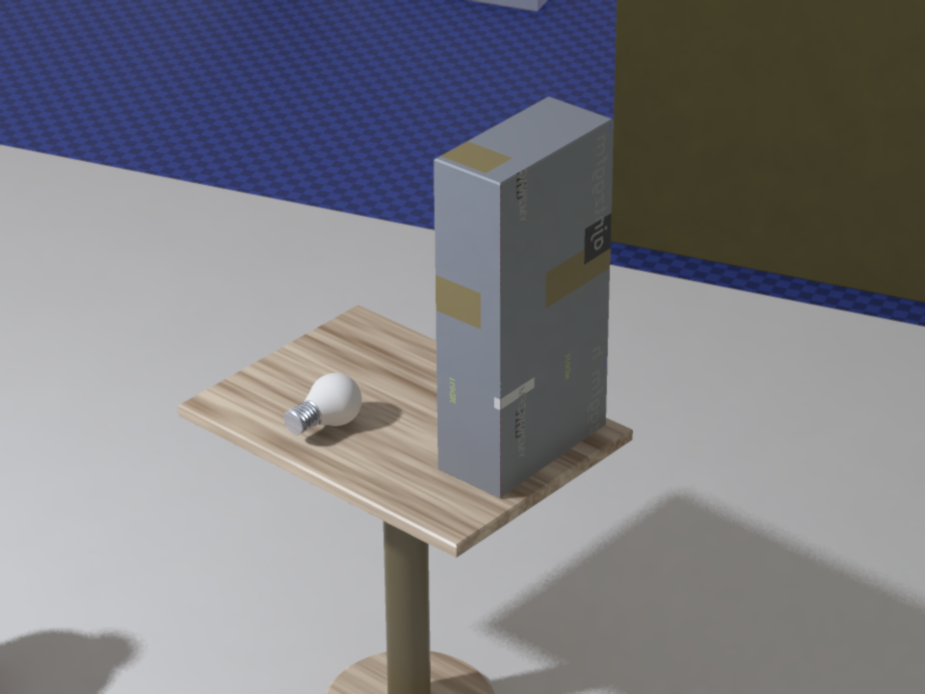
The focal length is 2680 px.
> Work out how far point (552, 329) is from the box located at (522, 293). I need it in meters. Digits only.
0.04
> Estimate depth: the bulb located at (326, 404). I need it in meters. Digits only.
1.36
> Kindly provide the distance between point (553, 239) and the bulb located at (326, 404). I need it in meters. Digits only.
0.16
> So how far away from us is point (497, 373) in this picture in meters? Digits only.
1.29
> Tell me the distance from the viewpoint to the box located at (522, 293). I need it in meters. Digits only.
1.28
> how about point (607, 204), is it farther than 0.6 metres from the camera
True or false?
True.
